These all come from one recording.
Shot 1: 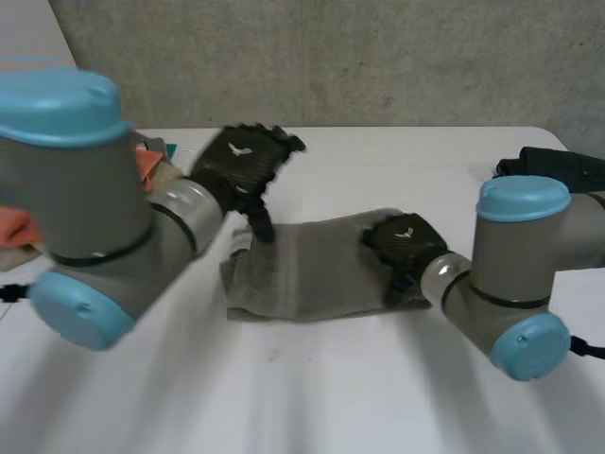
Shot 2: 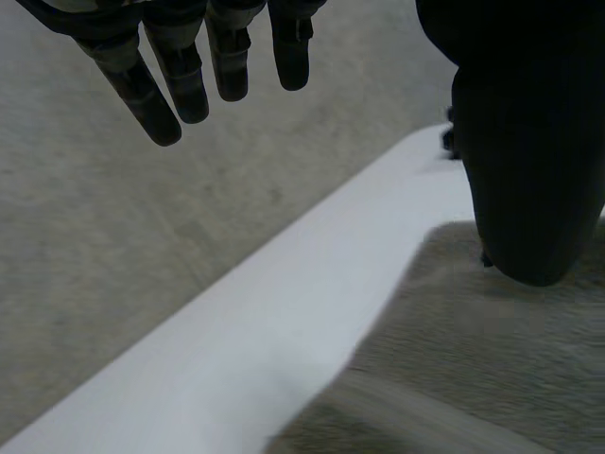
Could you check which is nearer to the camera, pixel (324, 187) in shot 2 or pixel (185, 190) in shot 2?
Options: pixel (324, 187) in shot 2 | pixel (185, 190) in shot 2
pixel (185, 190) in shot 2
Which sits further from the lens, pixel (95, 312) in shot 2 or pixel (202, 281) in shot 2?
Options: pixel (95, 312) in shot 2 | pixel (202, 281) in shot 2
pixel (202, 281) in shot 2
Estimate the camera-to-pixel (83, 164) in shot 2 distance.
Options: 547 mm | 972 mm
547 mm
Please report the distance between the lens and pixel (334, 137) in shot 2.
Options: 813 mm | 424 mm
813 mm
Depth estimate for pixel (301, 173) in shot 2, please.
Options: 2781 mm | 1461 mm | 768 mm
768 mm
